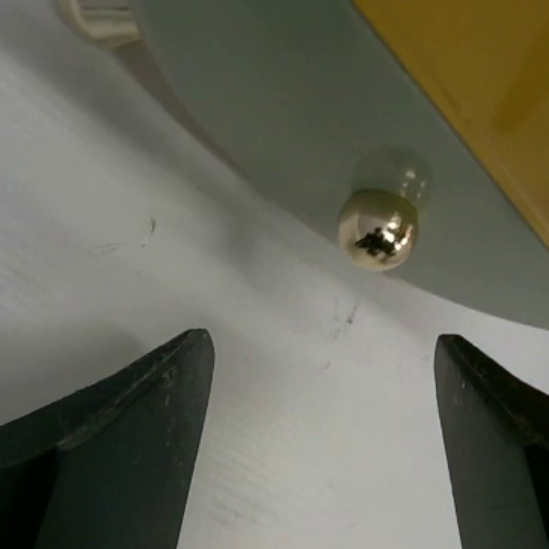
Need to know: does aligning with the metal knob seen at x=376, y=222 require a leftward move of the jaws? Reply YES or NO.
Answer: NO
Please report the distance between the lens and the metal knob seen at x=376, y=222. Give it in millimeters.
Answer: ~157 mm
